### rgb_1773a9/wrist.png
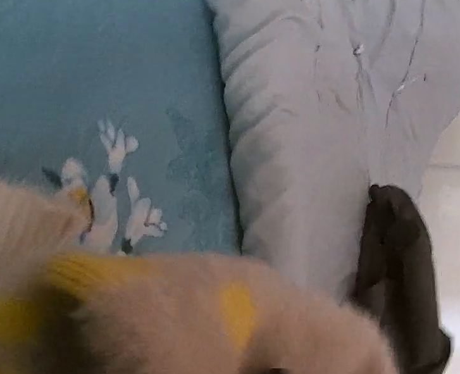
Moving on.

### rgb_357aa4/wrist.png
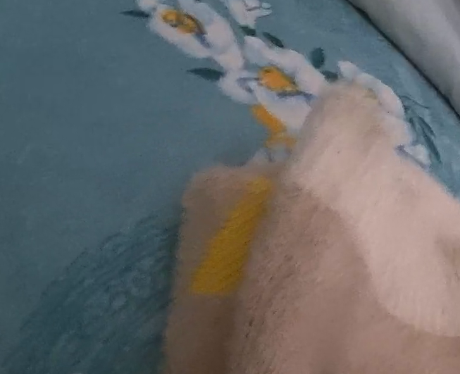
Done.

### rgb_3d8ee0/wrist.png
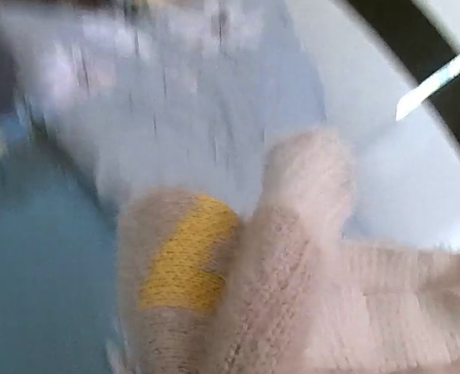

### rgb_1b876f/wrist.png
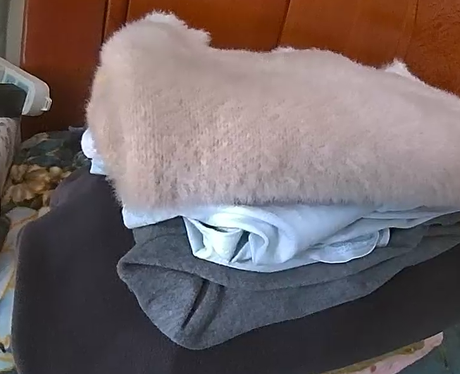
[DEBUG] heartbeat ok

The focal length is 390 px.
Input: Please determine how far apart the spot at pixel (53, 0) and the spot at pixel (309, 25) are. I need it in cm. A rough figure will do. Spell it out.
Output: forty-two centimetres
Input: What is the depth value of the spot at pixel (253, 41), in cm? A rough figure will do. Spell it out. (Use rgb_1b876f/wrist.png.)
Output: sixty-three centimetres
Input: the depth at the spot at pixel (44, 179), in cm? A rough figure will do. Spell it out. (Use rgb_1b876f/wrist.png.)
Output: forty-four centimetres
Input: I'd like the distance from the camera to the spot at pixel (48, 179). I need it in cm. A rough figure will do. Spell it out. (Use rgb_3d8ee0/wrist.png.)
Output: fifty centimetres
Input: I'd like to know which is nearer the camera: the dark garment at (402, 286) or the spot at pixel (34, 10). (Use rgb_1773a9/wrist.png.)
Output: the spot at pixel (34, 10)
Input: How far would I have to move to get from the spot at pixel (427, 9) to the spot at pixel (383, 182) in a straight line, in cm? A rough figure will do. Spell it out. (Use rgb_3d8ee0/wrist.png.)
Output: seventy-seven centimetres
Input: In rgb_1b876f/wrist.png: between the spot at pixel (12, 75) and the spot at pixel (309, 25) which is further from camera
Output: the spot at pixel (309, 25)
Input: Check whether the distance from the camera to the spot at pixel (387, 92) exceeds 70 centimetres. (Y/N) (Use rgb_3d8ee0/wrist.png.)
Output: Y
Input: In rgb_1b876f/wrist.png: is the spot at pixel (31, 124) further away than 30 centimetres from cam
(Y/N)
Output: Y
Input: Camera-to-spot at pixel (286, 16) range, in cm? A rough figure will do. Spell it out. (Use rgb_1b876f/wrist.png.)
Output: sixty-three centimetres
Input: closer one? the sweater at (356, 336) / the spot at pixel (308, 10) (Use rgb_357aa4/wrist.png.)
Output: the sweater at (356, 336)
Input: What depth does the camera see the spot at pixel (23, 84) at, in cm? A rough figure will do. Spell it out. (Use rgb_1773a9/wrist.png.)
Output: eighteen centimetres
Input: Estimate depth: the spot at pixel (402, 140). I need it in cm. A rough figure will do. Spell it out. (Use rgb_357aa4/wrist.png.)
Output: twenty-eight centimetres
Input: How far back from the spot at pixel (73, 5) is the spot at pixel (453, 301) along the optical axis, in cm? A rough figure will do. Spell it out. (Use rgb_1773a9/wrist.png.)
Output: one hundred thirteen centimetres
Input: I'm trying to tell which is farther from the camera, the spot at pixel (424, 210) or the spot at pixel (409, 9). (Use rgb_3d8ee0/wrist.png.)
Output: the spot at pixel (424, 210)
